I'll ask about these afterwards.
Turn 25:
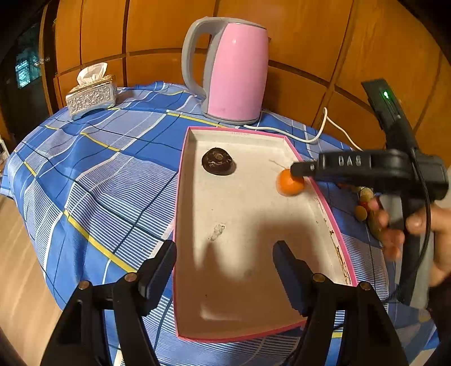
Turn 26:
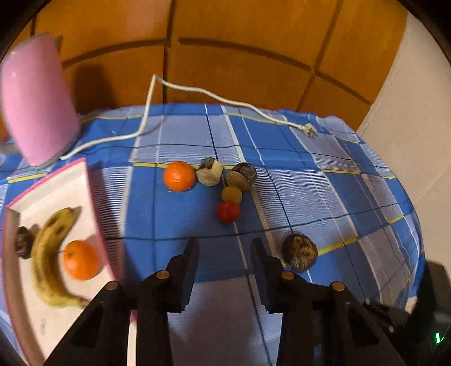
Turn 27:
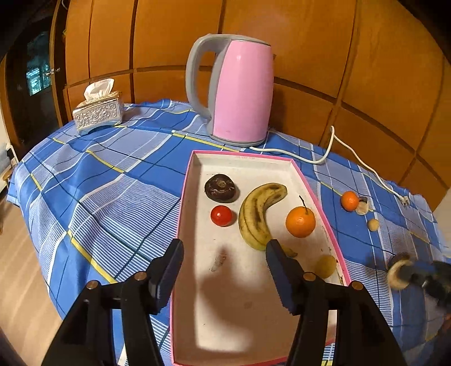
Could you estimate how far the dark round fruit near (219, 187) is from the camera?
0.234 meters
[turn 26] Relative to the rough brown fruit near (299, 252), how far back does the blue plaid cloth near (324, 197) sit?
0.094 meters
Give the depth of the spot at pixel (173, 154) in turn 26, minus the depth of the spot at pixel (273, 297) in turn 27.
0.095 meters
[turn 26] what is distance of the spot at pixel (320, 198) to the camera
0.263 meters
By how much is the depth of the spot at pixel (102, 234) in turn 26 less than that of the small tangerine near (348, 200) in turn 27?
0.106 meters
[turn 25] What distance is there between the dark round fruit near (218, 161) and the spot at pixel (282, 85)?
0.383 meters
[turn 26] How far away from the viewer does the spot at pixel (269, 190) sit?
0.249 meters
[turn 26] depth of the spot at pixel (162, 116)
0.311 meters
